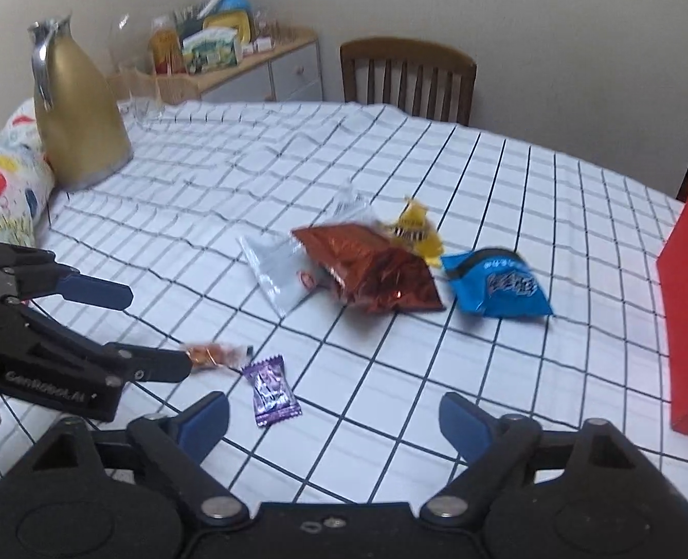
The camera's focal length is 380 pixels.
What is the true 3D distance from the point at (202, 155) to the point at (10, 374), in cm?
45.8 centimetres
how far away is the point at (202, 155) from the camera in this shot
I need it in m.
0.502 metres
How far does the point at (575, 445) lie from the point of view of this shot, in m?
0.070 metres
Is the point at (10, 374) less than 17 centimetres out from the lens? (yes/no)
Yes
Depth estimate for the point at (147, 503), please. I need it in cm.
4.9 centimetres
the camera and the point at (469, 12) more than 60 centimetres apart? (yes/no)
Yes
